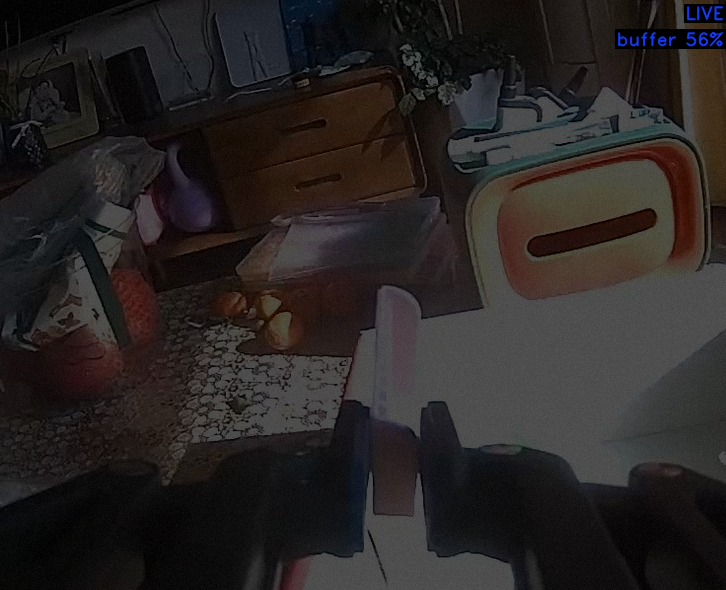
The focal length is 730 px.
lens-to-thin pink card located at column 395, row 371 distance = 0.130 m.
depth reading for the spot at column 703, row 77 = 1.481 m.
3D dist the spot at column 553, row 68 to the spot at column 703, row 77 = 0.407 m.
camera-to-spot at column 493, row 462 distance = 0.098 m.
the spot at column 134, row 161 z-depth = 0.673 m.
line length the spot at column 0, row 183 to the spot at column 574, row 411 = 1.938 m.
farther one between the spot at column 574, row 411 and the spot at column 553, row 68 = The spot at column 553, row 68.
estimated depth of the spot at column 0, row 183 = 1.920 m.
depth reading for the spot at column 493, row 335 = 0.408 m.
